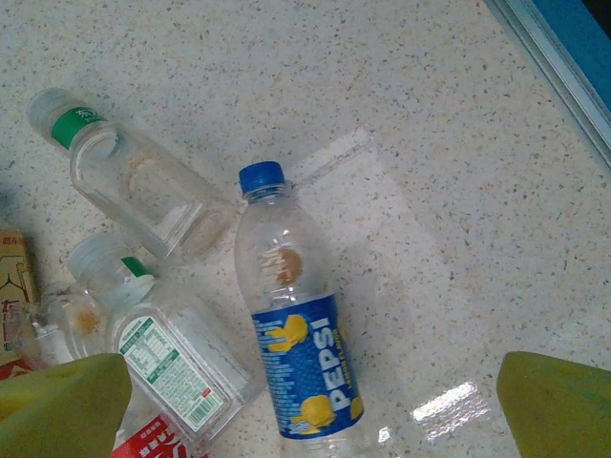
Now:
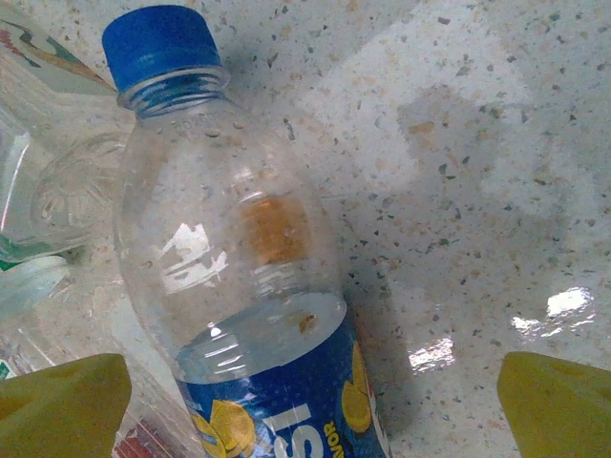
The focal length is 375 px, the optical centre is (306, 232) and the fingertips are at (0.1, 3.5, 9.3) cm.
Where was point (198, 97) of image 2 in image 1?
[274, 196]
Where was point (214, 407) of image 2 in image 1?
[288, 319]
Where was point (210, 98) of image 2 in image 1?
[279, 196]
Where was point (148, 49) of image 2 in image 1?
[260, 177]
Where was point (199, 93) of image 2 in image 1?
[275, 193]
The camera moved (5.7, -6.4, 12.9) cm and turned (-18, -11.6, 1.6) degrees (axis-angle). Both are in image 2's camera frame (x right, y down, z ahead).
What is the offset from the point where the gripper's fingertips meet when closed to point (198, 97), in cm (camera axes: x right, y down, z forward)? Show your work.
Match in image 1: (274, 196)
Lens distortion: small
With the camera's turn undone = (274, 196) rotated by (18, 11.6, -1.6) degrees = (349, 68)
Shift in x = 349 - 198 = 151 px
Pixels from centre = 349 - 306 = 43 px
Depth = (focal length * move right - pixels from centre * move ahead) / shift = (375 * 5.7 - 43 * 12.9) / 151 = (2137.5 - 554.7) / 151 = 1582.8 / 151 = 10.5 cm
Right of the camera = (x - centre x) * depth / focal length = (198 - 306) * 10.5 / 375 = -3.0 cm
Down from the camera = (y - centre y) * depth / focal length = (97 - 232) * 10.5 / 375 = -3.8 cm
From the fingertips = (right, down, depth) - fingertips = (-3.0, -3.8, 10.5) - (0.1, 3.5, 9.3) = (-3.1, -7.3, 1.2) cm
Would closing now pinch that exact spot? no
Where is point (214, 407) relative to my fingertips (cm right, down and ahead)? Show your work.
Match in image 1: (288, 319)
Lens distortion: small
With the camera's turn undone = (288, 319) rotated by (18, 11.6, -1.6) degrees = (365, 199)
Shift in y = 199 - 407 = -208 px
Pixels from centre = 199 - 232 = -33 px
Depth = (focal length * move down - pixels from centre * move ahead) / shift = (375 * (-6.4) - (-33) * 12.9) / (-208) = (-2400 - (-425.7)) / (-208) = -1974.3 / (-208) = 9.5 cm
Right of the camera = (x - centre x) * depth / focal length = (214 - 306) * 9.5 / 375 = -2.3 cm
Down from the camera = (y - centre y) * depth / focal length = (407 - 232) * 9.5 / 375 = 4.4 cm
From the fingertips = (right, down, depth) - fingertips = (-2.3, 4.4, 9.5) - (0.1, 3.5, 9.3) = (-2.4, 0.9, 0.2) cm
Would closing now pinch that exact spot? maybe
